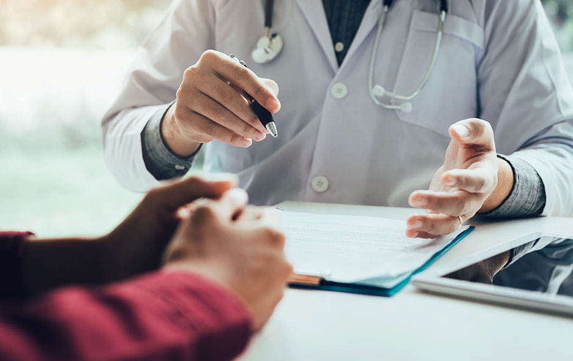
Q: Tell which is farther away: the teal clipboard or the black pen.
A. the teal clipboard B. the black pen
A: B
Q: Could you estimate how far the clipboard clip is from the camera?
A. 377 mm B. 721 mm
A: B
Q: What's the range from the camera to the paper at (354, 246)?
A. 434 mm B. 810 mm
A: B
